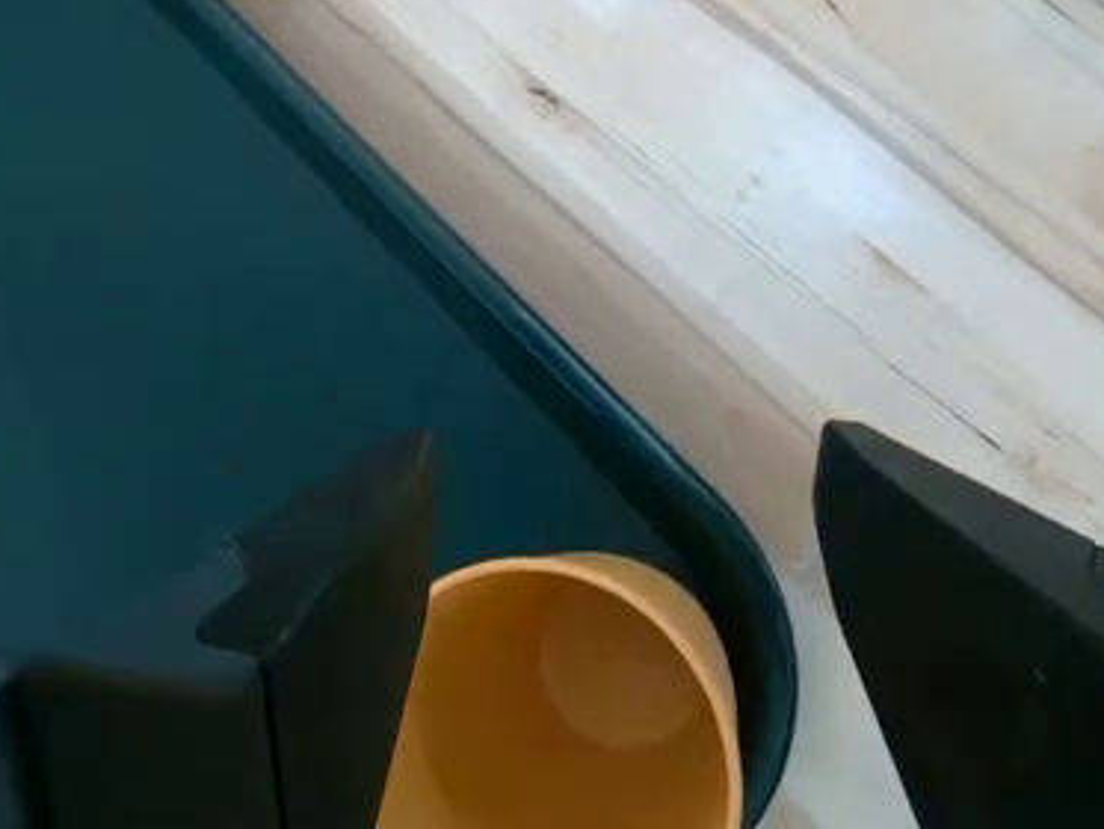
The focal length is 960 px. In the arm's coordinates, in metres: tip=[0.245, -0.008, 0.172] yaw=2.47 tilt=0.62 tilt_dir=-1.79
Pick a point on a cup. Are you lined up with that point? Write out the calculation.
Cup: at (569, 720)
Spot straight below the gripper: (756, 477)
Error right in the image ≈ -0.056 m
Error up in the image ≈ -0.070 m
Image right, in the arm's axes = (cos(yaw), sin(yaw)) = (cos(2.47), sin(2.47)) = (-0.783, 0.622)
Image up, in the arm's axes = (-sin(yaw), cos(yaw)) = (-0.622, -0.783)
Move = error right × image right + error up × image up = -0.056 × (-0.783, 0.622) + (-0.070) × (-0.622, -0.783) = (0.087, 0.020) m
Goal = tip + move = (0.245, -0.008) + (0.087, 0.020) = (0.332, 0.012) m
Distance to move = √(0.087² + 0.020²) = 0.089 m
Lined up (within 0.02 m)? 0.089 ≥ 0.02, so no
